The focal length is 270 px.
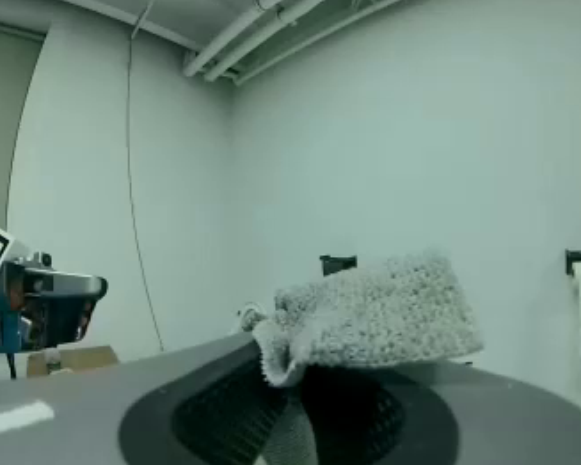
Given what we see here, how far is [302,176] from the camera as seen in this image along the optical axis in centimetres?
165.0

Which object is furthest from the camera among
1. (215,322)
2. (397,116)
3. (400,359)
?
(215,322)

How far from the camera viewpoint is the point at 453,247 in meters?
1.071

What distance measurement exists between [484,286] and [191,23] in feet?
8.354

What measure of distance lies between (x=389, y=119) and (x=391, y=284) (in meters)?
1.384

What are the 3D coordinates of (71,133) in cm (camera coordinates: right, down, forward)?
(-136.6, -56.7, 134.5)

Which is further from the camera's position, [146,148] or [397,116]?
[146,148]

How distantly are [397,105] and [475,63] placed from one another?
436 millimetres

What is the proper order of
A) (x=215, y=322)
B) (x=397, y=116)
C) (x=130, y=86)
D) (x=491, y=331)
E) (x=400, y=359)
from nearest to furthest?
(x=400, y=359)
(x=491, y=331)
(x=397, y=116)
(x=130, y=86)
(x=215, y=322)

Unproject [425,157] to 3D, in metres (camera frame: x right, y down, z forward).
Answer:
(0.634, -0.344, 1.139)

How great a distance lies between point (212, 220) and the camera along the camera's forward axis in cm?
204.3

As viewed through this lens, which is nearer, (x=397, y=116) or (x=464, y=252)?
(x=464, y=252)

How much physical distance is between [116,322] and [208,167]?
1276mm

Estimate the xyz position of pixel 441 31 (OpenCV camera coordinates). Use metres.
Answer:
(0.761, -0.998, 1.010)

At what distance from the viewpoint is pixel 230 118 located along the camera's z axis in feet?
7.113

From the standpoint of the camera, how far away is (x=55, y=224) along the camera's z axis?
4.272ft

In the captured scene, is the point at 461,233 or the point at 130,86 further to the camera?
the point at 130,86

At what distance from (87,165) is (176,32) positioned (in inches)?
46.02

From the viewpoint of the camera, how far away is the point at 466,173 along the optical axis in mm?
1018

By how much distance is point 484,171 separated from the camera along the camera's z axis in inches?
38.04

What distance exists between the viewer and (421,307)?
0.254ft

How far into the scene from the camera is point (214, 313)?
2019 mm

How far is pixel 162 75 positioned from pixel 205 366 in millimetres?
2271
